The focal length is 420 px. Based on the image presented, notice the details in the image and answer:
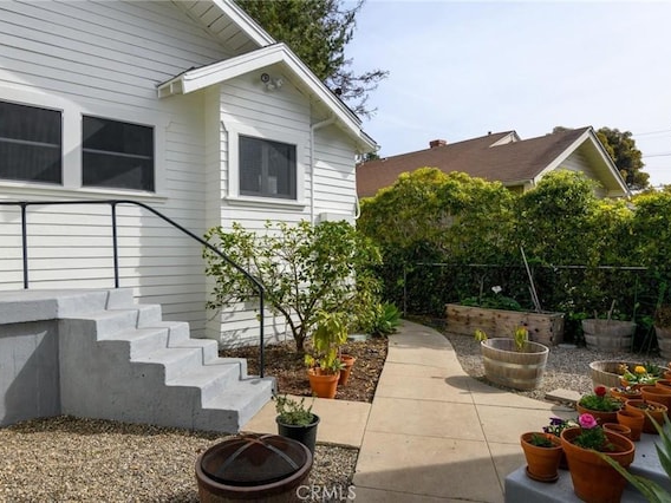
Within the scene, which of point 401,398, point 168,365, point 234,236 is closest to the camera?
point 168,365

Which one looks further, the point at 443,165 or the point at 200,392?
the point at 443,165

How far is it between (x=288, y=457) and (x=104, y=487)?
1.31 meters

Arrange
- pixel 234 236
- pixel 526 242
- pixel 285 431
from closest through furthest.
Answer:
pixel 285 431, pixel 234 236, pixel 526 242

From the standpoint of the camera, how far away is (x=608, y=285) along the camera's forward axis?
6.96 m

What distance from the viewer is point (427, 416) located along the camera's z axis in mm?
4004

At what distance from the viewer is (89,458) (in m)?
3.00

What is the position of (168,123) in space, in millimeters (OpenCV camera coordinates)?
(-2459, -1884, 6193)

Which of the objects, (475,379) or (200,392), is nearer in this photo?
(200,392)

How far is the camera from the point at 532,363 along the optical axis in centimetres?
478

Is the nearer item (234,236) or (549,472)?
(549,472)

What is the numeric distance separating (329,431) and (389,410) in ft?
2.60

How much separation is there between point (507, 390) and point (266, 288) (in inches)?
126

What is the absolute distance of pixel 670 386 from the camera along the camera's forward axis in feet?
10.7

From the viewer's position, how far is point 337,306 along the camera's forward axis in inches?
223

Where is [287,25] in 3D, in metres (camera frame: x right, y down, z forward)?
(-1.40, -6.59, 12.34)

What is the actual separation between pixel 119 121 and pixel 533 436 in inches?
237

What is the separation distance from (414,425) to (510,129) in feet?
55.6

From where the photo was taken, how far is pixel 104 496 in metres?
2.57

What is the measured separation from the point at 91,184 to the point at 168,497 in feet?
14.5

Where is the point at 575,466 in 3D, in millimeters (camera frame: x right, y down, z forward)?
(1272, 1141, 2268)

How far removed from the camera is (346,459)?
316 centimetres

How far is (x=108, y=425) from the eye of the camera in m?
3.58
